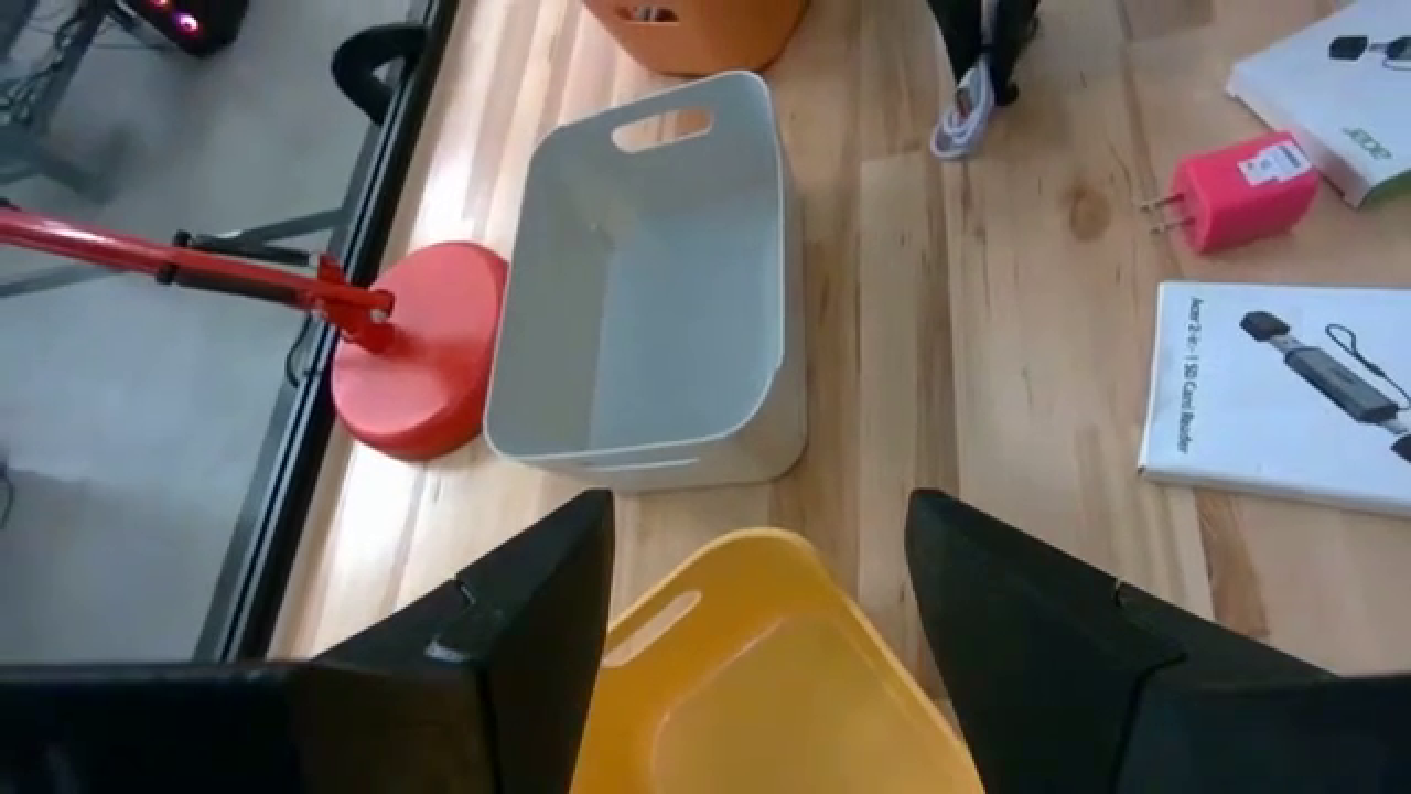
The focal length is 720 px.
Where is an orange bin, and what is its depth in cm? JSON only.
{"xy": [688, 36], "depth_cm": 44.1}
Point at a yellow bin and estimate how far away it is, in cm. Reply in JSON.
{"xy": [757, 695], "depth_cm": 31.1}
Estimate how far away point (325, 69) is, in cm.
281.7
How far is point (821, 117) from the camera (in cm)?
43.3
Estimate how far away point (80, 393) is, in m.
2.611
